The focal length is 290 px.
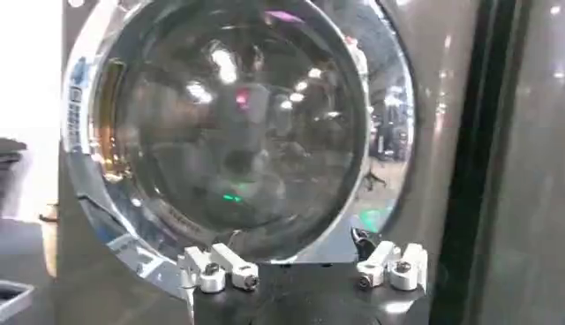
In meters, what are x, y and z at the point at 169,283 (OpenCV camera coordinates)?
(-0.191, 0.189, 0.475)

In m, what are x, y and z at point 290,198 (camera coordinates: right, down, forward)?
(0.008, 0.051, 0.503)

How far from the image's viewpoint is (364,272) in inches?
5.94

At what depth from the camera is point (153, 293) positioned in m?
0.506

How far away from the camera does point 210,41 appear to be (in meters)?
0.496

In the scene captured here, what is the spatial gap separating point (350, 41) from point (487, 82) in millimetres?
212

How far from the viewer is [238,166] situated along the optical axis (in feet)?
1.725

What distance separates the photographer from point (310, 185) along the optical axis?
0.494m

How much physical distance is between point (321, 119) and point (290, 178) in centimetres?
11.2

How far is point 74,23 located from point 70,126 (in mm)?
179

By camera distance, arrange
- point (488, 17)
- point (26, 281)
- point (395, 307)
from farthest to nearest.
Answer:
point (26, 281) → point (488, 17) → point (395, 307)

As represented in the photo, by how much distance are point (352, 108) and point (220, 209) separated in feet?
0.946

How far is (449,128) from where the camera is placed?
17.78 inches

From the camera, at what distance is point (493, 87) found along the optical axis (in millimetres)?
424

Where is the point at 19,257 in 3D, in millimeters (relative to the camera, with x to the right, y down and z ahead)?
(-1071, 358, 1164)

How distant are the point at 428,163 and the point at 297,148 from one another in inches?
8.17

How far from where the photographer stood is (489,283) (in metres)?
0.449

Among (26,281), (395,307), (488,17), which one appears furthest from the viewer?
(26,281)

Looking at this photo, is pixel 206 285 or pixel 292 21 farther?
pixel 292 21

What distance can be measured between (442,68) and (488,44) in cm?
6.9

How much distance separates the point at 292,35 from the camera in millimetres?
473

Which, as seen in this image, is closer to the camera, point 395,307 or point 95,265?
point 395,307

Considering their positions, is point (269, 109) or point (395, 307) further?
point (269, 109)
